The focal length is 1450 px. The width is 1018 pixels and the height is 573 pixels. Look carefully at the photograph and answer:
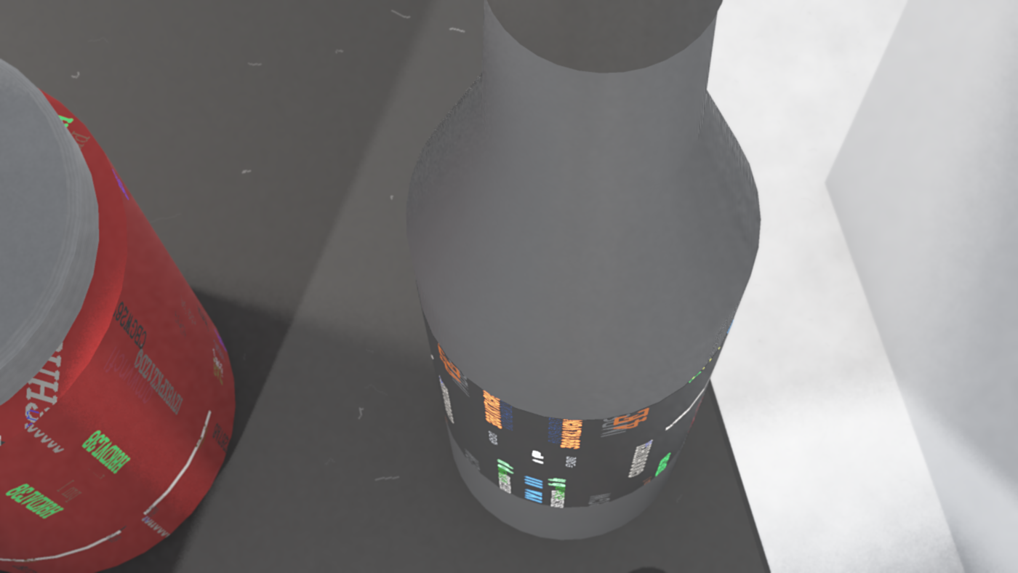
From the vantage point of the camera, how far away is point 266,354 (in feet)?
1.255

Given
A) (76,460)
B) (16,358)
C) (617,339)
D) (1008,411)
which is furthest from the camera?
(1008,411)

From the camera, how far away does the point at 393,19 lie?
1.368 ft

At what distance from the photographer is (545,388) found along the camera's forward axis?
240mm

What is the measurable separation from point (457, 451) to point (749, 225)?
5.10 inches

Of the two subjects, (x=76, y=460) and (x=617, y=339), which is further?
(x=76, y=460)

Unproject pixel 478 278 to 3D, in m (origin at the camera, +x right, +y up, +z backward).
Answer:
(-0.005, 0.001, -0.225)

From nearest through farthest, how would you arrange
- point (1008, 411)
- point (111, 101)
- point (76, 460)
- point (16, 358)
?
point (16, 358) < point (76, 460) < point (111, 101) < point (1008, 411)

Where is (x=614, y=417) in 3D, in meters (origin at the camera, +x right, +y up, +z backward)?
(0.019, -0.023, -0.257)

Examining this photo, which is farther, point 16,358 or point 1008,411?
point 1008,411

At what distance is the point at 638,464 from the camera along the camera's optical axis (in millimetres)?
301

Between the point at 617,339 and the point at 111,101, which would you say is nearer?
the point at 617,339

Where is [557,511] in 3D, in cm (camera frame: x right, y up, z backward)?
(1.1, -5.2, -33.2)

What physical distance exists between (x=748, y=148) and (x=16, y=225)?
3.595ft

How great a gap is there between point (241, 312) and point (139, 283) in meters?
0.106

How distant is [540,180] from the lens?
20.0cm

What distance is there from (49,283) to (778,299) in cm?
104.8

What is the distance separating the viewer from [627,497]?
0.332 m

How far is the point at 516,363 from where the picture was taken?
0.235m

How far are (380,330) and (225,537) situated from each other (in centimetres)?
6.7

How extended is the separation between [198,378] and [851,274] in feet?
3.268

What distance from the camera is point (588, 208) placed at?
0.203m

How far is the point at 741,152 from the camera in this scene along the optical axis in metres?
0.239
